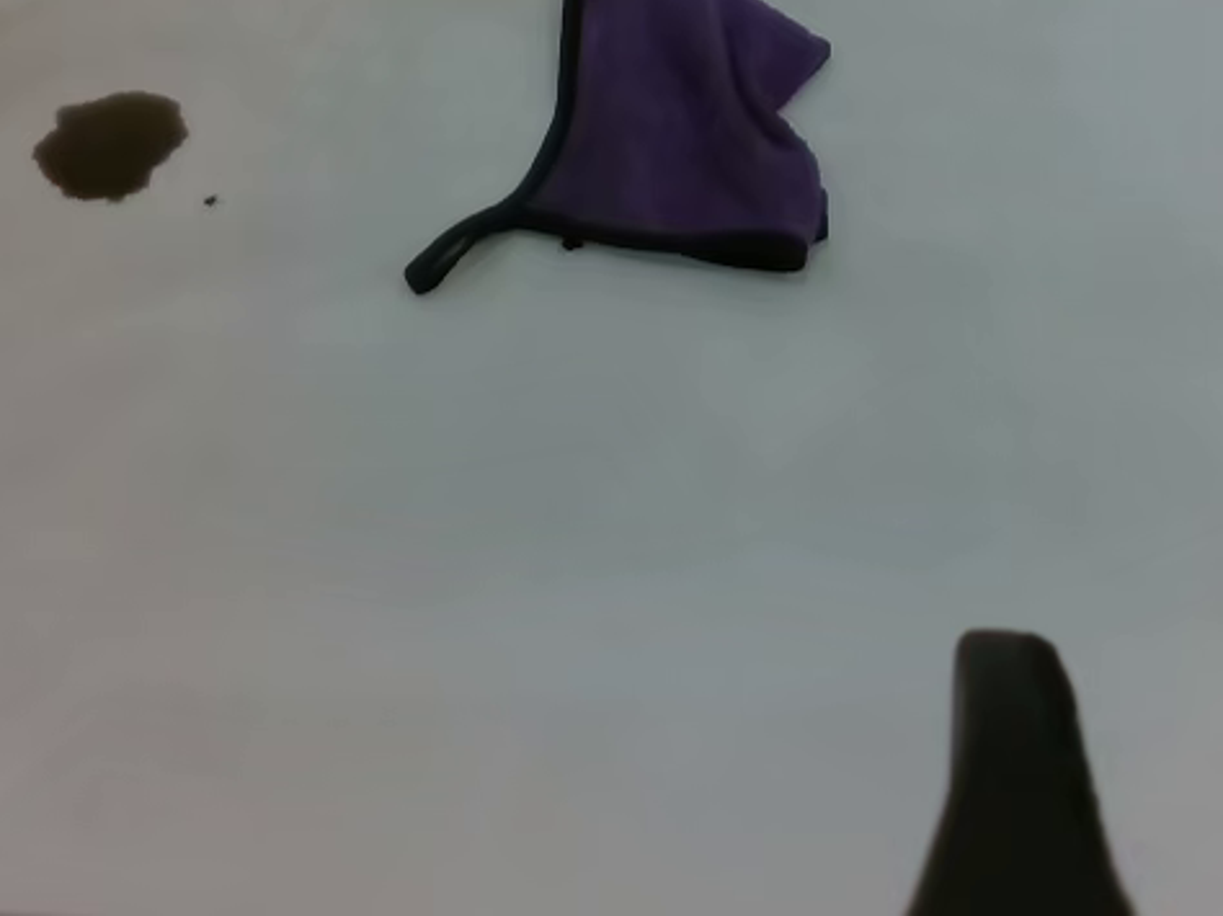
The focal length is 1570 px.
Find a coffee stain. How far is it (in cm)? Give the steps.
Location: (109, 143)
Edge pixels: (39, 167), (186, 129)
Size in the image = sqrt((186 - 39)^2 + (167 - 129)^2) = 152 px
Real size ≈ 5.3 cm
Depth = focal length * real size / size in the image = 1570 * 5.3 / 152 = 54.7 cm
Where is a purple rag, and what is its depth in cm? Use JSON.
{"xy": [682, 117], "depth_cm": 58.3}
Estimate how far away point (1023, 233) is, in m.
0.564
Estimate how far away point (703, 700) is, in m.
0.475
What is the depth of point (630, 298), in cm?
55.0
